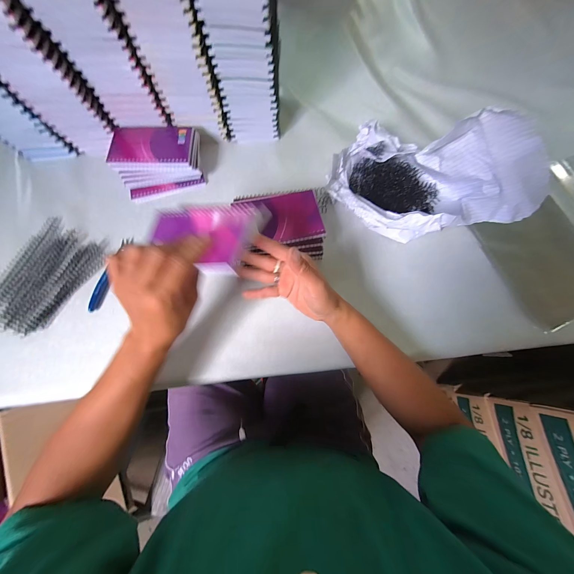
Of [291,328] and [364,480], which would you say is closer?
[364,480]

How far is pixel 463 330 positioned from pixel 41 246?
678mm

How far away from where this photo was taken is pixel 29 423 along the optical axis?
448 mm

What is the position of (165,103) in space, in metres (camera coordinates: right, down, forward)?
(-0.200, -0.301, 0.402)

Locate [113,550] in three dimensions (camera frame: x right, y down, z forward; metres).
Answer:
(-0.139, 0.211, 0.197)

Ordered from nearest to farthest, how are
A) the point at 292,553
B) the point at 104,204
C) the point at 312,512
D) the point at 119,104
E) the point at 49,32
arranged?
the point at 292,553
the point at 312,512
the point at 49,32
the point at 119,104
the point at 104,204

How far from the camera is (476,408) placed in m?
0.716

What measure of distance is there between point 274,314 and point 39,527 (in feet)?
0.980

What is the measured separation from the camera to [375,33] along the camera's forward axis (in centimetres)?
60.1

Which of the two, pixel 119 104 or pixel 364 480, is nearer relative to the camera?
pixel 364 480

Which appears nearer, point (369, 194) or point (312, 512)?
point (312, 512)

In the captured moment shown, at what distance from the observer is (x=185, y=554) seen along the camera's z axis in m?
0.190

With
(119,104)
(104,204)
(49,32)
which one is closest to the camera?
(49,32)

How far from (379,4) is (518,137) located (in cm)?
60.5

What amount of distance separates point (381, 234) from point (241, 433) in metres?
0.405

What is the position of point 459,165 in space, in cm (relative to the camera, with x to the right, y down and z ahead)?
(25.9, -18.2, 36.9)

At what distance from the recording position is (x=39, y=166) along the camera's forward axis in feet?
1.495

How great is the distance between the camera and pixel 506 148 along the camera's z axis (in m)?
0.319

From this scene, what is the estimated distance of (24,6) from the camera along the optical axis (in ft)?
0.918

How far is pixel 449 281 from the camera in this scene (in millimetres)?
396

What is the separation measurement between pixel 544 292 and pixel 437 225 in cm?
21.4

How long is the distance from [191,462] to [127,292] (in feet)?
1.116

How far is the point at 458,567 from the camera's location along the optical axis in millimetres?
164
